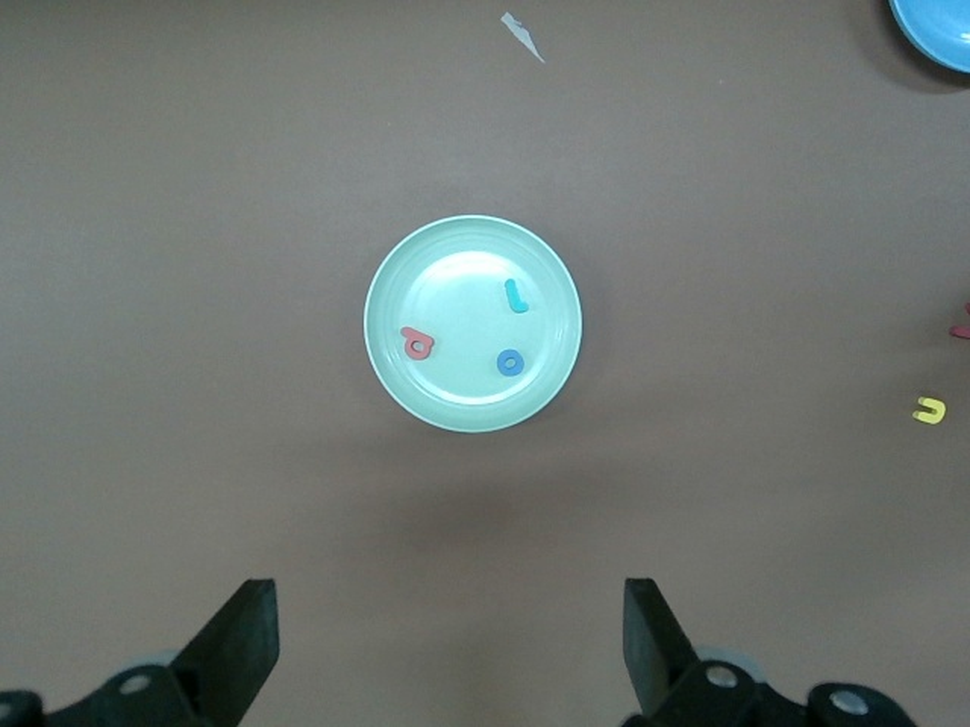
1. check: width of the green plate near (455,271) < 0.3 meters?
yes
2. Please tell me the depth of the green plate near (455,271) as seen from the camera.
545 millimeters
